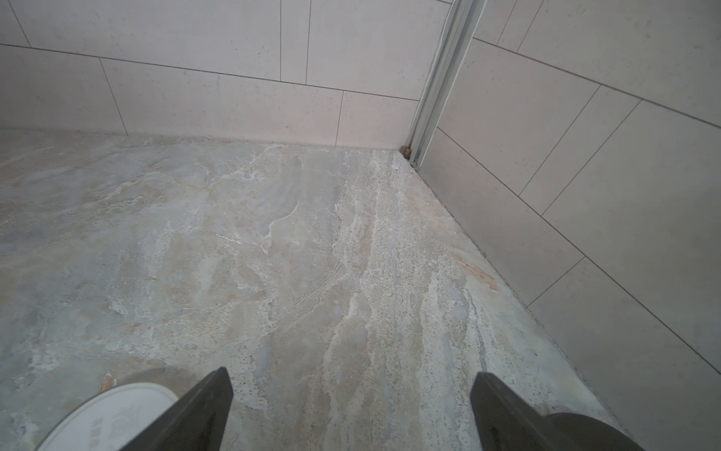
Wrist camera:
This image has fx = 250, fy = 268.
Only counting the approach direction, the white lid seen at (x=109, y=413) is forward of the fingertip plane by 2.1cm.
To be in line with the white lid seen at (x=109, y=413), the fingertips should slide 13.4cm to the left.
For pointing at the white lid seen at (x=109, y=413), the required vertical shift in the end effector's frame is down.
